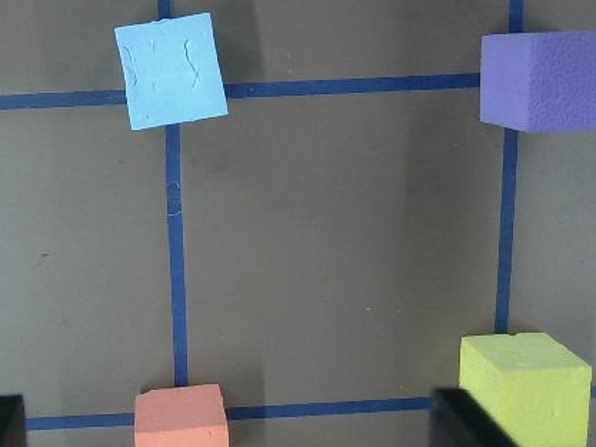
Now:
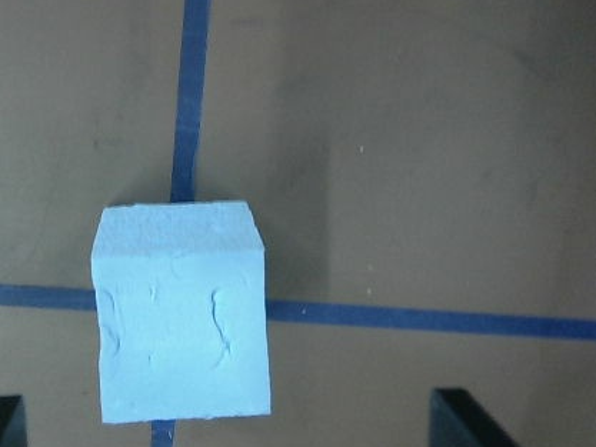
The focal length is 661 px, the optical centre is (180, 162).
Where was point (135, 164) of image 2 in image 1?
[135, 4]
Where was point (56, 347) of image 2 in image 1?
[99, 132]
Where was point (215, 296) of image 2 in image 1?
[186, 44]
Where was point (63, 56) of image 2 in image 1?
out of view
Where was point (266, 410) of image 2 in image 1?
[225, 112]
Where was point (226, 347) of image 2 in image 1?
[196, 75]
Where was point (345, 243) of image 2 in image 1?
[270, 41]
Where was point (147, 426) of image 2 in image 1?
[163, 181]
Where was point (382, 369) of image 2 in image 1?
[307, 124]
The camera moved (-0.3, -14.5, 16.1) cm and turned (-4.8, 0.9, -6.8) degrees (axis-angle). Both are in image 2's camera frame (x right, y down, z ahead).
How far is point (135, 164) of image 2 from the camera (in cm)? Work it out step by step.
In image 1: (135, 4)
Lens distortion: small
With the camera's turn undone = (135, 4) rotated by (4.8, -0.9, 6.8) degrees = (146, -61)
Parallax in y = -61 − 164 = -225 px
Pixels from centre = -61 − 162 = -223 px
Depth = (focal length × move down − pixels from centre × move ahead) ÷ parallax = (661 × (-14.5) − (-223) × 16.1) ÷ (-225) = (-9584.5 − (-3590.3)) ÷ (-225) = -5994.2 ÷ (-225) = 26.6 cm
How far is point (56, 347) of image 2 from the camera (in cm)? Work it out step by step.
In image 1: (99, 132)
Lens distortion: small
With the camera's turn undone = (99, 132) rotated by (4.8, -0.9, 6.8) degrees = (95, 66)
Parallax in y = 66 − 347 = -281 px
Pixels from centre = 66 − 162 = -96 px
Depth = (focal length × move down − pixels from centre × move ahead) ÷ parallax = (661 × (-14.5) − (-96) × 16.1) ÷ (-281) = (-9584.5 − (-1545.6)) ÷ (-281) = -8038.9 ÷ (-281) = 28.6 cm
